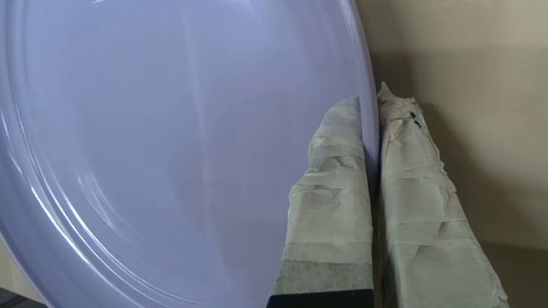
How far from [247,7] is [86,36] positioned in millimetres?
82

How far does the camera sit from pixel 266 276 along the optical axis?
0.189 meters

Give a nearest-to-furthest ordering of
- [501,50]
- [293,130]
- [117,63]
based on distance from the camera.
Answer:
[501,50] < [293,130] < [117,63]

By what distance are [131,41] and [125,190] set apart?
68 mm

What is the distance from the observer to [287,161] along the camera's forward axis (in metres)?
0.169

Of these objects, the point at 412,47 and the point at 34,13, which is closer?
the point at 412,47

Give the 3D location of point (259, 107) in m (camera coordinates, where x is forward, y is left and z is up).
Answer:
(0.170, 0.004, 0.017)

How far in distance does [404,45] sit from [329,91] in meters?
0.029

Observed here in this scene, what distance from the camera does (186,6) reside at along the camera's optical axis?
17.5cm

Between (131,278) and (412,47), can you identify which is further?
(131,278)

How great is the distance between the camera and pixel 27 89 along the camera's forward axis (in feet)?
0.742

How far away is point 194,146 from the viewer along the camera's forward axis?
0.633 ft

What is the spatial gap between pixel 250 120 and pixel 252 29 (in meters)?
0.033

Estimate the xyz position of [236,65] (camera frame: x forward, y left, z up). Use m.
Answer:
(0.170, 0.013, 0.032)

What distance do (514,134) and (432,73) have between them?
29mm

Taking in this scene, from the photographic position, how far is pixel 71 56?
8.35 inches

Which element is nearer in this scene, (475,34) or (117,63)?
(475,34)

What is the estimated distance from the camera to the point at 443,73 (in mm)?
129

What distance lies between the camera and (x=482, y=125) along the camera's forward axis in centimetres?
12.6

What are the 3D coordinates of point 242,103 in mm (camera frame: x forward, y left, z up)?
(174, 11, 19)

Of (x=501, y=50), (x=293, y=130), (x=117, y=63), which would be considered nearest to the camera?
(x=501, y=50)

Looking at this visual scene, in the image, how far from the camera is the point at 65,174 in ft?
0.761

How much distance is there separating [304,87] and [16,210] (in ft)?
0.516
